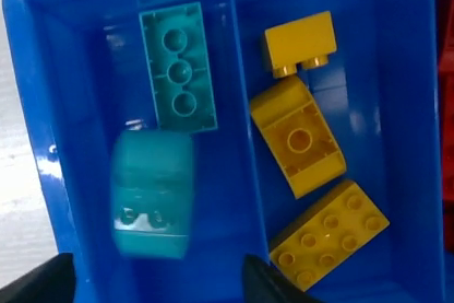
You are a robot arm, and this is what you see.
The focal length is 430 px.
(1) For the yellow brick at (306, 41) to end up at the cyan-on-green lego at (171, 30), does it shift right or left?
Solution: left
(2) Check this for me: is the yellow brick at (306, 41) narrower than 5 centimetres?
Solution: yes
